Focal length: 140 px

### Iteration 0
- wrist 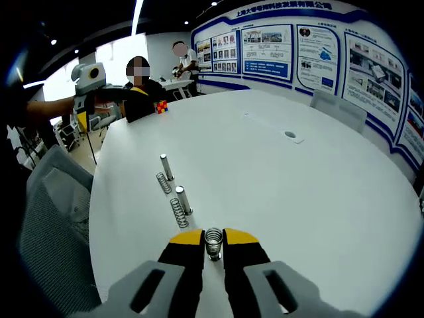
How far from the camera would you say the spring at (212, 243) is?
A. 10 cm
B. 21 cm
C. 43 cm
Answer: A. 10 cm
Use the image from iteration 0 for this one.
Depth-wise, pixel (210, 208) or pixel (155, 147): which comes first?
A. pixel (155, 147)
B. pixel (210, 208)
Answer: B. pixel (210, 208)
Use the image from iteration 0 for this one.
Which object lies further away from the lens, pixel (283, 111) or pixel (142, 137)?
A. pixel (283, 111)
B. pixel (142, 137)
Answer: A. pixel (283, 111)

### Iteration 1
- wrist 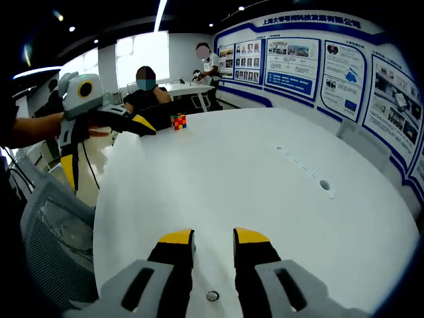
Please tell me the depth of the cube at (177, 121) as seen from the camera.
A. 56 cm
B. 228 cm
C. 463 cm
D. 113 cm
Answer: A. 56 cm
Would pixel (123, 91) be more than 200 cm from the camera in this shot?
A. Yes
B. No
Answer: A. Yes
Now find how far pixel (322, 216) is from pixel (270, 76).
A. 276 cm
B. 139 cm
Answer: A. 276 cm
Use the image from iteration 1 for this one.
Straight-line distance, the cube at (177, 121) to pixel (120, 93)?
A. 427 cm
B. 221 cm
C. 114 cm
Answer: A. 427 cm
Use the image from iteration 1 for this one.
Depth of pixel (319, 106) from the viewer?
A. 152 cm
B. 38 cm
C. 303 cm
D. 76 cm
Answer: A. 152 cm
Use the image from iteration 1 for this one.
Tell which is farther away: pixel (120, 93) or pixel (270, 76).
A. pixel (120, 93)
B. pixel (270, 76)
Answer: A. pixel (120, 93)
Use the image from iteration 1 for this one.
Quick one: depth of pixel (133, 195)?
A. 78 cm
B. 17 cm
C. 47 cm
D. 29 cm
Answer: D. 29 cm
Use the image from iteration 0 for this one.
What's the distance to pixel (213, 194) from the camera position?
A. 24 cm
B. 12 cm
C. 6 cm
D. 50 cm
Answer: A. 24 cm
